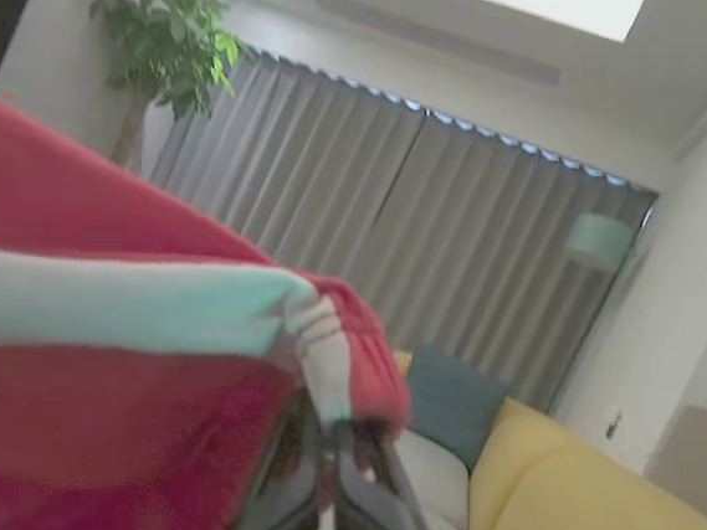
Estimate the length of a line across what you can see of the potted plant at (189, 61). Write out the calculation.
Physical span ~ 70.3 cm
Endpoints: (109, 73), (237, 55)
Span in pixels = sqrt((237 - 109)**2 + (73 - 55)**2) = 129 px
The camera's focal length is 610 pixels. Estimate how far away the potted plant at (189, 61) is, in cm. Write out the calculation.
Depth = focal length * physical span / span in pixels = 610 * 70.3 / 129 = 332.4 cm
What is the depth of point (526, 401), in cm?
364.7
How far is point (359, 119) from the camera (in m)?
3.926
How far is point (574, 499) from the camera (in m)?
1.034
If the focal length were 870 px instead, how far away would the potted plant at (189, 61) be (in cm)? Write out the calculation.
Depth = focal length * physical span / span in pixels = 870 * 70.3 / 129 = 474.1 cm
